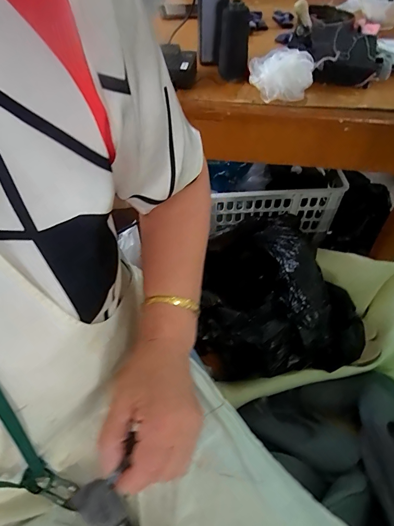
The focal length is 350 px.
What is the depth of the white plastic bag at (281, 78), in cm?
56.3
